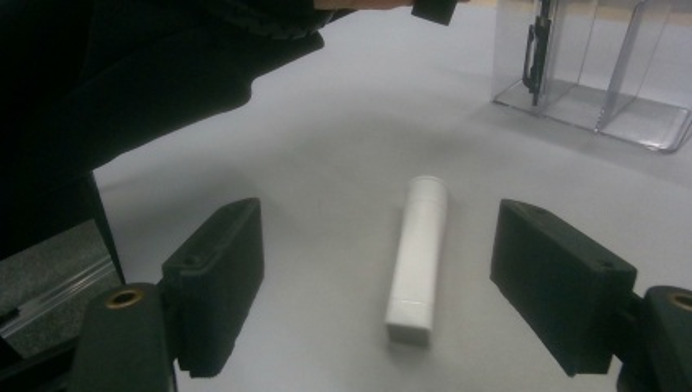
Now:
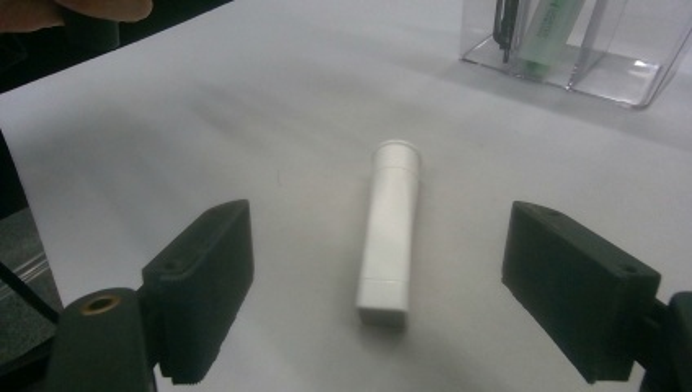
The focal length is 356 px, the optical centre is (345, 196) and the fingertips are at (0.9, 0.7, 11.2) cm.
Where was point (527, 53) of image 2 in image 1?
[556, 96]
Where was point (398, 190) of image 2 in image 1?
[426, 220]
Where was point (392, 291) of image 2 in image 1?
[417, 311]
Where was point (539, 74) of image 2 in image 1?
[567, 117]
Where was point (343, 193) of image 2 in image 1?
[378, 222]
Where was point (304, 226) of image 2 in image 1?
[342, 251]
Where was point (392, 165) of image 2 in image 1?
[422, 198]
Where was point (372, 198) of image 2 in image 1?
[403, 227]
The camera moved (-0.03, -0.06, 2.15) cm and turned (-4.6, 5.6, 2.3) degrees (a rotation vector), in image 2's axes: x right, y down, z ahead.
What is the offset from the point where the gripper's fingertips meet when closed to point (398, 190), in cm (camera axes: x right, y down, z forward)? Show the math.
Same point in image 1: (426, 220)
Lens distortion: small
Without the rotation = (426, 220) rotated by (4.6, -5.6, -2.3) degrees = (390, 189)
Disparity in x = 390 - 398 = -8 px, too small to triangulate
Depth by eye ≈ 16.2 cm
Right of the camera = (x - centre x) * depth / focal length = (398 - 345) * 16.2 / 356 = 2.4 cm
Down from the camera = (y - centre y) * depth / focal length = (190 - 196) * 16.2 / 356 = -0.3 cm
Offset = (right, down, depth) - fingertips = (2.4, -0.3, 16.2) - (0.9, 0.7, 11.2) = (1.5, -1.0, 5.0) cm
Between the fingers? no
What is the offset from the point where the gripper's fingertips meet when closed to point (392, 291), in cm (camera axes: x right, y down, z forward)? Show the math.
Same point in image 1: (417, 311)
Lens distortion: small
Without the rotation = (417, 311) rotated by (4.6, -5.6, -2.3) degrees = (384, 277)
Disparity in y = 277 - 291 = -14 px
Pixels from centre = 277 - 196 = 81 px
Depth = (focal length * move down - pixels from centre * move ahead) / disparity = (356 * (-0.06) - 81 * 2.15) / (-14) = (-21.36 - 174.15) / (-14) = -195.51 / (-14) = 14.0 cm
Right of the camera = (x - centre x) * depth / focal length = (392 - 345) * 14.0 / 356 = 1.8 cm
Down from the camera = (y - centre y) * depth / focal length = (291 - 196) * 14.0 / 356 = 3.7 cm
Offset = (right, down, depth) - fingertips = (1.8, 3.7, 14.0) - (0.9, 0.7, 11.2) = (0.9, 3.0, 2.8) cm
Between the fingers? no
